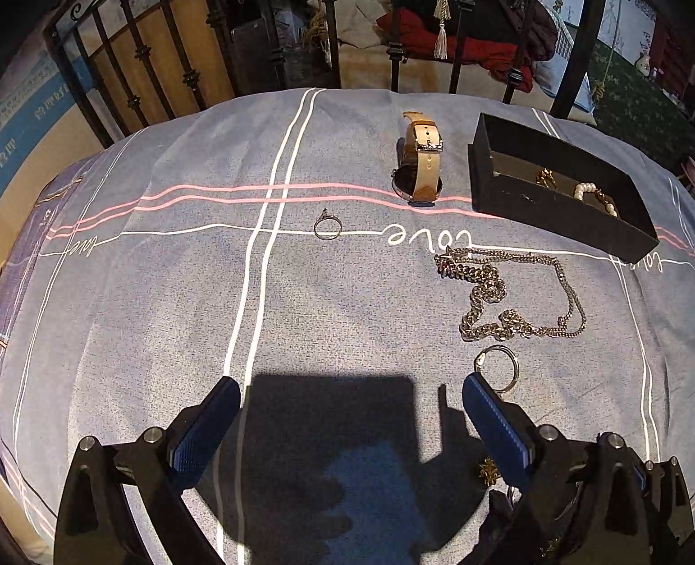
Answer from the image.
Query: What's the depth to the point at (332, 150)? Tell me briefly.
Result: Roughly 22.4 centimetres.
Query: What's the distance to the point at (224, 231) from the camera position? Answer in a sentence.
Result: It's 18.6 centimetres away.
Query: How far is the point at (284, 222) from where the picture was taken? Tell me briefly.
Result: About 19.0 centimetres.
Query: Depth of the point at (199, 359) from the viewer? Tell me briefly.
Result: Roughly 14.2 centimetres from the viewpoint.
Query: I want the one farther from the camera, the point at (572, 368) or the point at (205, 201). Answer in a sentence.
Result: I think the point at (205, 201).
